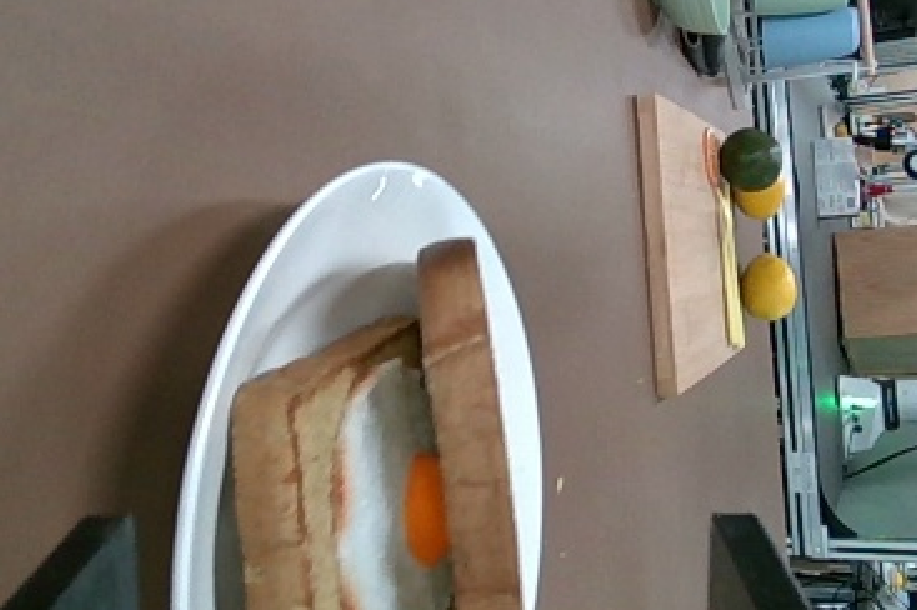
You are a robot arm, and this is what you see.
Query: how far till the fingertips are even with the egg slice seen at (386, 471)
Result: It's 11.8 centimetres.
Query: How far forward, along the gripper's axis, is the plate seen at (336, 271) from the tips of the jaws?
Result: Roughly 14.7 centimetres ahead of the tips.
Query: From the wrist cam's point of view, where is the plate seen at (336, 271) relative to the gripper's aim, horizontally and vertically?
Result: 3.8 centimetres to the left and 1.7 centimetres up should do it.
Query: distance left right from fingers to the egg slice seen at (386, 471)?
Result: Just about 1.9 centimetres to the left.
